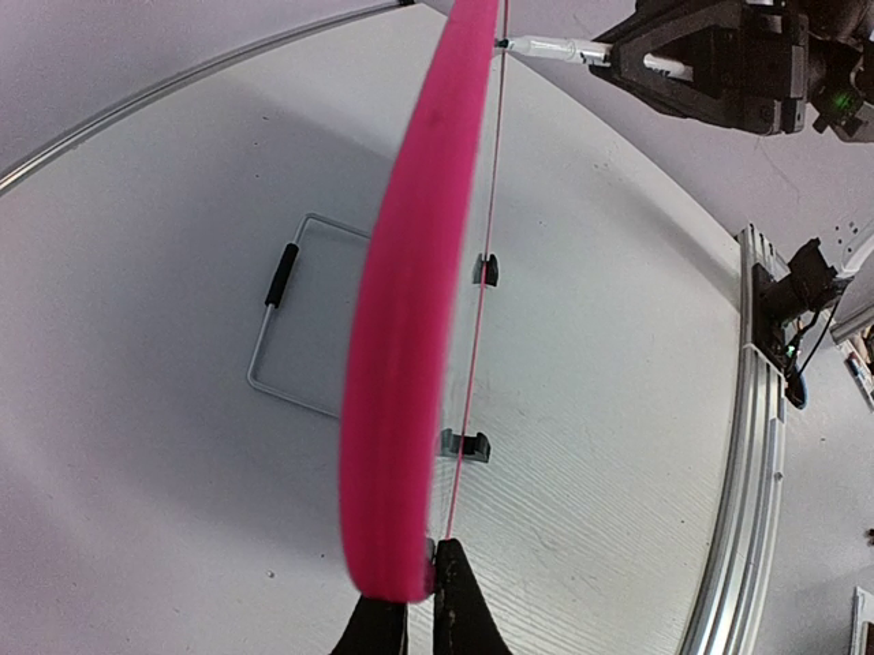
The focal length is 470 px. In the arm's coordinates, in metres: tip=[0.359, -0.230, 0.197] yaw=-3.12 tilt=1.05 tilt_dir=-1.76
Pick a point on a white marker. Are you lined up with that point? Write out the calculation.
White marker: at (578, 51)
Where the gripper would land if it went straight down: (318, 570)
Offset right in the image ~ 0.046 m
Offset up in the image ~ 0.167 m
Image right, in the arm's axes = (cos(yaw), sin(yaw)) = (cos(-3.12), sin(-3.12)) = (-1.000, -0.022)
Image up, in the arm's axes = (-sin(yaw), cos(yaw)) = (0.022, -1.000)
Move = offset right * image right + offset up * image up = 0.046 * (-1.000, -0.022) + 0.167 * (0.022, -1.000) = (-0.042, -0.168) m
Goal = tip + move = (0.359, -0.230) + (-0.042, -0.168) = (0.317, -0.398) m
Length of the move = sqrt((-0.042)**2 + (-0.168)**2) = 0.173 m
Lined up (within 0.02 m)? 0.173 >= 0.02, so no
